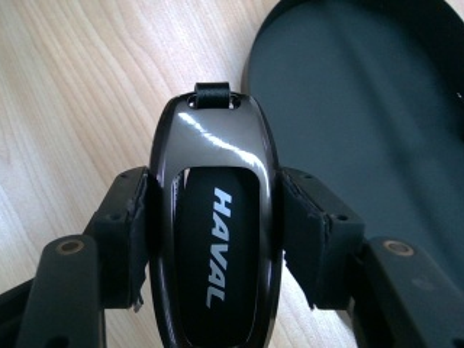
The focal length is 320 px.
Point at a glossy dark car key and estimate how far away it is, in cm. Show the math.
Location: (215, 245)
Endpoints: (154, 215), (271, 215)
Span in the image = 271 - 154 = 117 px
True span ≈ 3.3 cm
Distance = focal length * true span / span in the image = 320 * 3.3 / 117 = 9.0 cm
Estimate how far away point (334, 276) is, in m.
0.072
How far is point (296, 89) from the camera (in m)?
0.234
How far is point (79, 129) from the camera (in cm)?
23.1
